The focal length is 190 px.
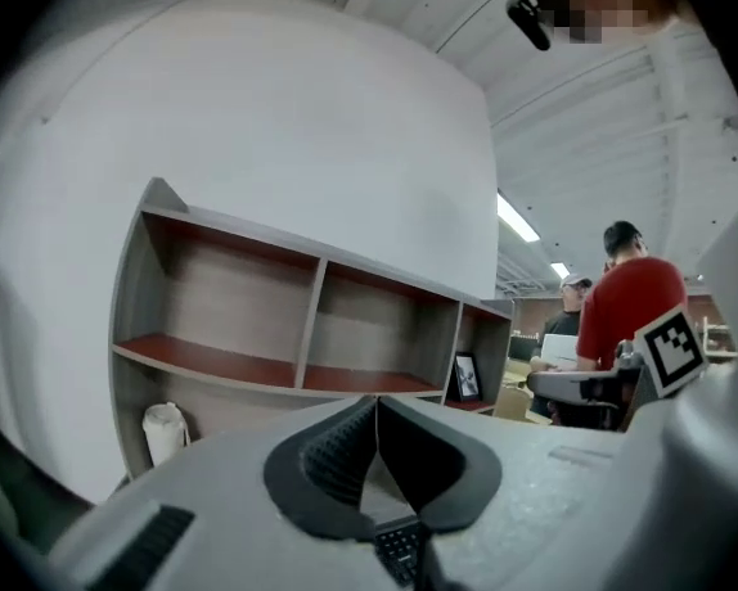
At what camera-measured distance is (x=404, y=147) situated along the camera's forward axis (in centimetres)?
52.4

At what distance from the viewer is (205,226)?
9.14 inches

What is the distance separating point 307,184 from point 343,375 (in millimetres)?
433

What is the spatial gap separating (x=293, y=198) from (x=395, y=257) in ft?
0.922

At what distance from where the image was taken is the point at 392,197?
19.61 inches

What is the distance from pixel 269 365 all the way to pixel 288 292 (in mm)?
151

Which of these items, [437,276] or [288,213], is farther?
[437,276]

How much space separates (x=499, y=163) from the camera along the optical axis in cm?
150.3

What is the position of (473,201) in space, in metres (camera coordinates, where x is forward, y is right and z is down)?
(0.652, 0.400, -0.368)

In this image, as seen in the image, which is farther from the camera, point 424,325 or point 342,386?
point 424,325

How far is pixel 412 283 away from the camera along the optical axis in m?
0.359

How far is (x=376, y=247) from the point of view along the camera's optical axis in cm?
47.2

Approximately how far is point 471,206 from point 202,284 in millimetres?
842

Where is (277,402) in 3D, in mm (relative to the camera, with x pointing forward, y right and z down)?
(367, -202, 232)

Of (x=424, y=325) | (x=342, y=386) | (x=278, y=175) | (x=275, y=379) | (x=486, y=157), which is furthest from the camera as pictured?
(x=486, y=157)

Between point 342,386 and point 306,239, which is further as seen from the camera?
point 306,239

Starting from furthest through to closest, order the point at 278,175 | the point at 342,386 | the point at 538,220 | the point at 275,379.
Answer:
the point at 538,220, the point at 278,175, the point at 342,386, the point at 275,379

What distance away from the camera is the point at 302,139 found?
1.310 feet

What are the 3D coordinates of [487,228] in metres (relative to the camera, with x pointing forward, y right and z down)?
(0.680, 0.472, -0.274)

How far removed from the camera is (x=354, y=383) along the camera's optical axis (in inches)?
13.86

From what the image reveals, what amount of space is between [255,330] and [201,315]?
0.116m

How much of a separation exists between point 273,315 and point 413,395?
0.326 m

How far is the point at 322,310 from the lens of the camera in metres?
0.414
